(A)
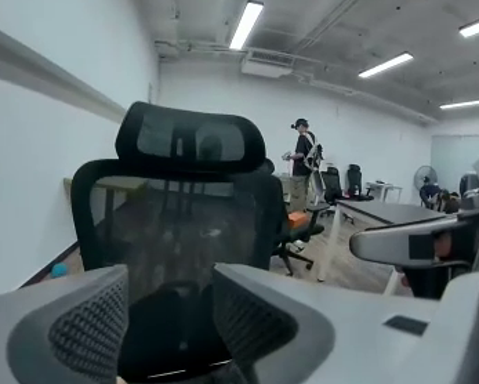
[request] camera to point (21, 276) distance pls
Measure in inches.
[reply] 30.7
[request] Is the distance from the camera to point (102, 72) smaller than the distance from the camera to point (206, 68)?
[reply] Yep
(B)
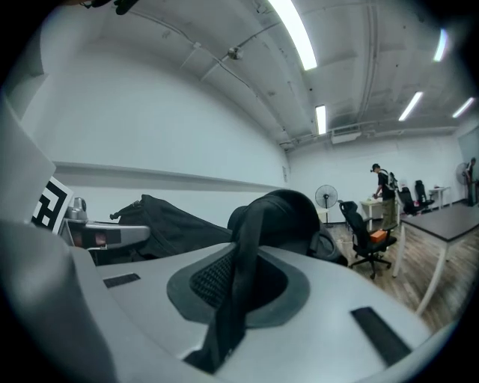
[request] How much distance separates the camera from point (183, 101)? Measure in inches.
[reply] 43.3
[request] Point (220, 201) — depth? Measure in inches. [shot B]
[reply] 61.7
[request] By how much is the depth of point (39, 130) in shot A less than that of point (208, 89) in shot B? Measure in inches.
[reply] 23.3
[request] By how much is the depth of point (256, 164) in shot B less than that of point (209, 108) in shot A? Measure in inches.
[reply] 72.6
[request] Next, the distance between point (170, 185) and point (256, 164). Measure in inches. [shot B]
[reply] 64.2
